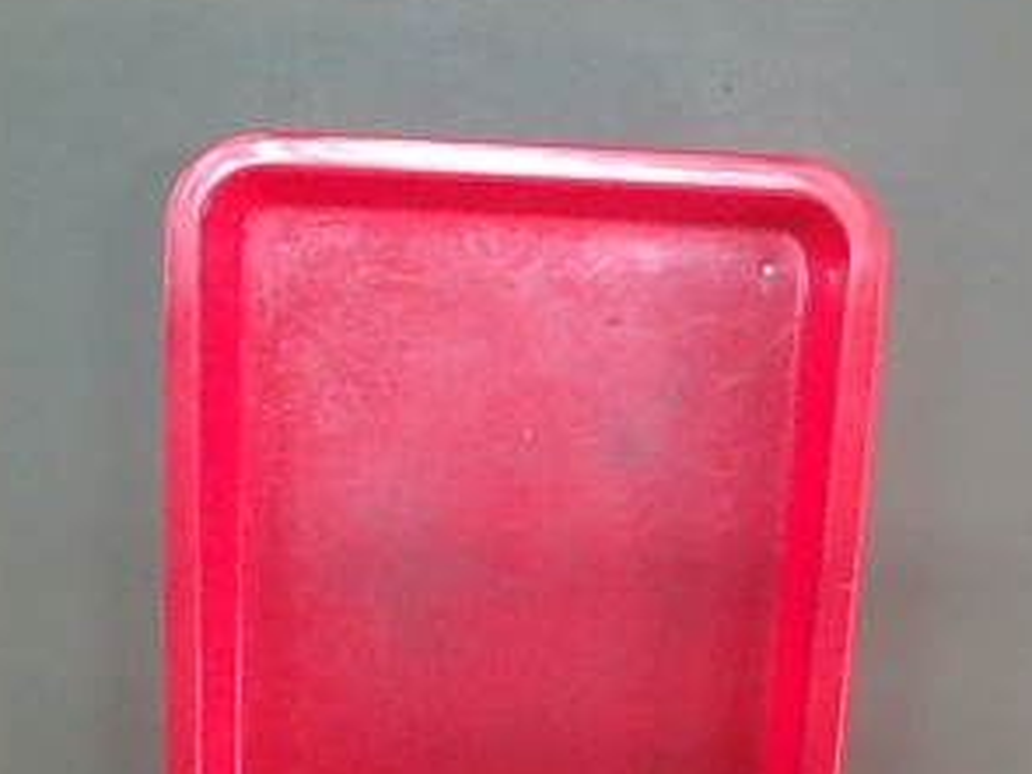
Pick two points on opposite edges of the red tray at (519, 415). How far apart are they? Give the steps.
Physical span: about 26.2 cm
Edges: (170, 552), (851, 586)
Span in the image = sqrt((851 - 170)^2 + (586 - 552)^2) = 682 px
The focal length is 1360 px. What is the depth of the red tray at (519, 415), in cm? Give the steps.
Distance = focal length * physical span / span in the image = 1360 * 26.2 / 682 = 52.2 cm
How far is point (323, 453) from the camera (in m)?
0.538
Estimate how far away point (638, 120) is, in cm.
51.2
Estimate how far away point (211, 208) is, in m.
0.500
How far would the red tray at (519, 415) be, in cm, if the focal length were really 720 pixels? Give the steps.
Distance = focal length * physical span / span in the image = 720 * 26.2 / 682 = 27.7 cm
